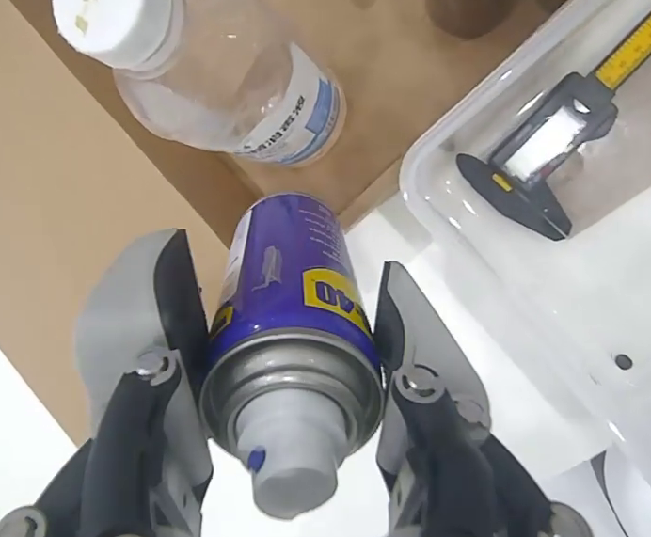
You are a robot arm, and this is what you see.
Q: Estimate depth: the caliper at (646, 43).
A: ~9.1 inches.
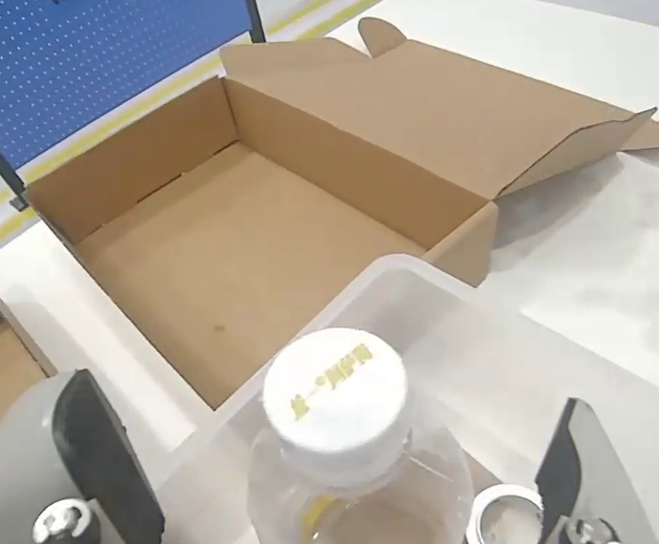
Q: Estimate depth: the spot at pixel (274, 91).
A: ~17.8 inches.
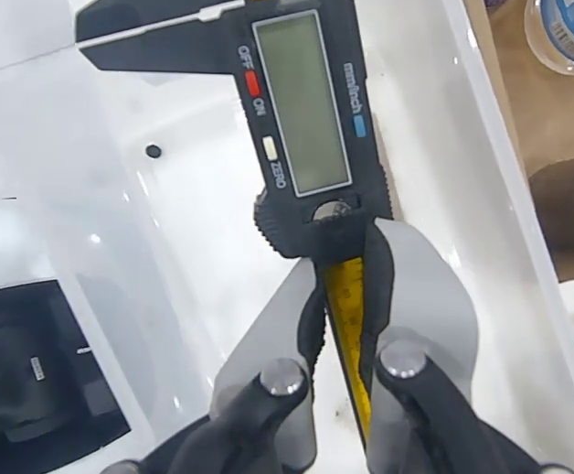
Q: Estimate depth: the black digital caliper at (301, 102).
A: ~4.2 inches.
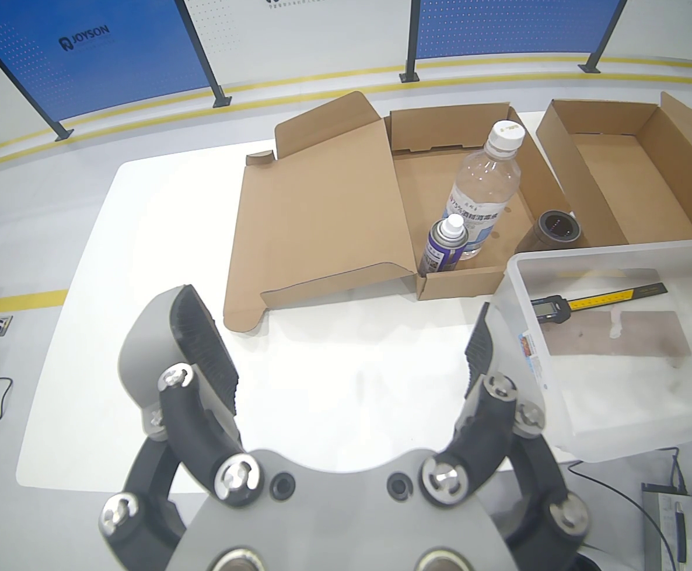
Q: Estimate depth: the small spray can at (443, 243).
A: ~12.3 inches.
